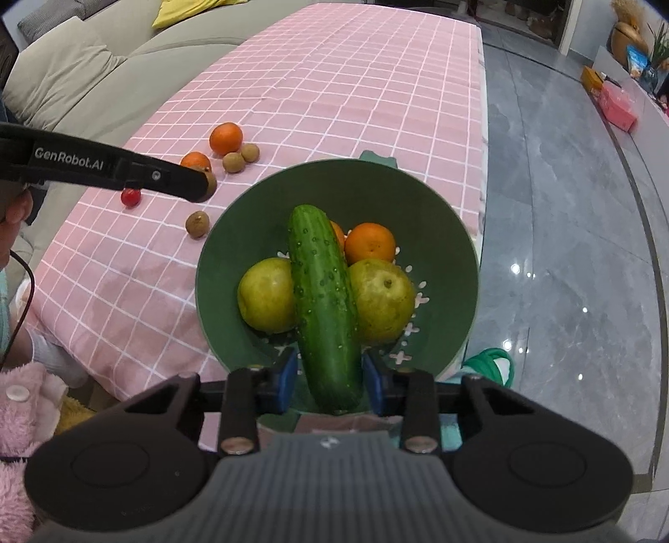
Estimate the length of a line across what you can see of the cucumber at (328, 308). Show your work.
True span ≈ 2.9 cm
Edges: (296, 312), (355, 306)
Apparent span = √((355 - 296)² + (312 - 306)²) = 59 px
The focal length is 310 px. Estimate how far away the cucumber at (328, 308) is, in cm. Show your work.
Depth = focal length · true span / apparent span = 310 · 2.9 / 59 = 15.2 cm
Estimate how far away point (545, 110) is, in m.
1.067
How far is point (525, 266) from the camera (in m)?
0.728
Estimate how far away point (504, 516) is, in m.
0.034
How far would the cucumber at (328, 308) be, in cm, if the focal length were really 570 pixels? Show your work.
Depth = focal length · true span / apparent span = 570 · 2.9 / 59 = 28.0 cm
